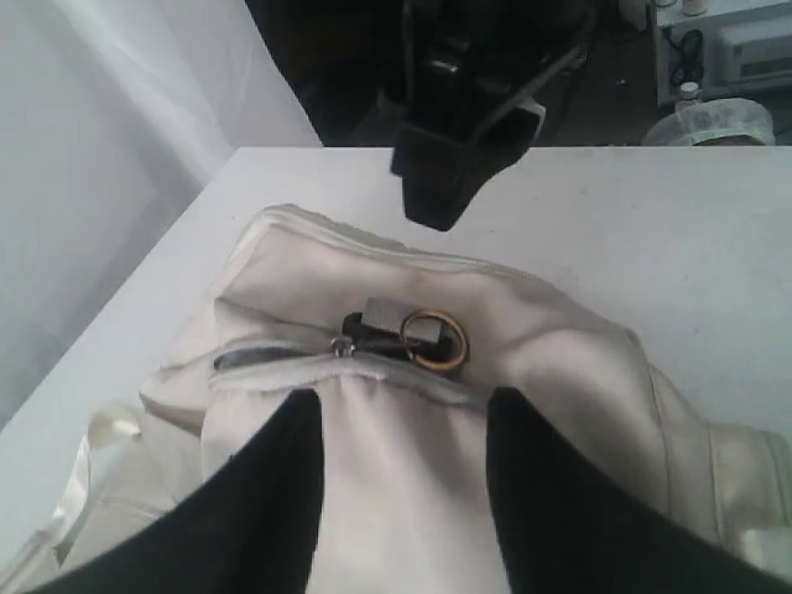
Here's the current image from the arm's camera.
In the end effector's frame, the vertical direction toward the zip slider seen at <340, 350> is down.
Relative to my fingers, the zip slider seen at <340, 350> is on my left.
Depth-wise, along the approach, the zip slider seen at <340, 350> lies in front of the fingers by 10 cm.
